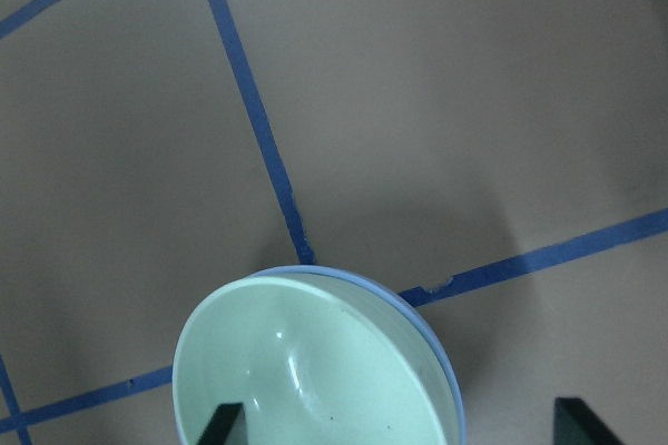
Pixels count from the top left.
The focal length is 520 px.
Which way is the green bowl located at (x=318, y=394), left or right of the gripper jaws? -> left
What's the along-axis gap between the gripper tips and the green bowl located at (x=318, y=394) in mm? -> 109 millimeters
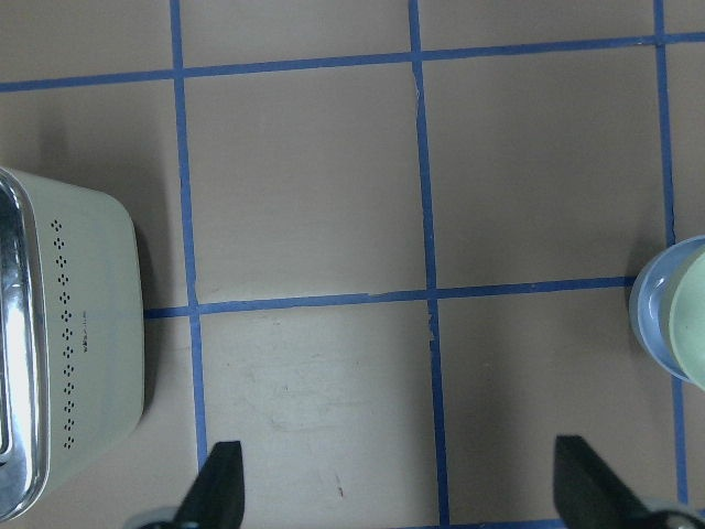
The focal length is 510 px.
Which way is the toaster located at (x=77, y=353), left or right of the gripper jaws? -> left
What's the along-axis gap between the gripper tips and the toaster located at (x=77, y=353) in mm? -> 226 millimeters
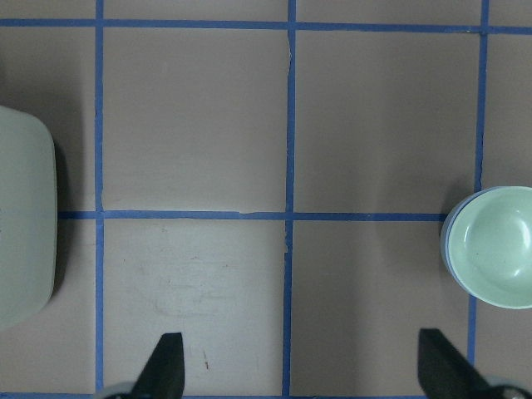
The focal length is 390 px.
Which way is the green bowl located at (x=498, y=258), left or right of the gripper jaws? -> right
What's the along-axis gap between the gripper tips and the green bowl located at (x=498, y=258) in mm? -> 323 millimeters
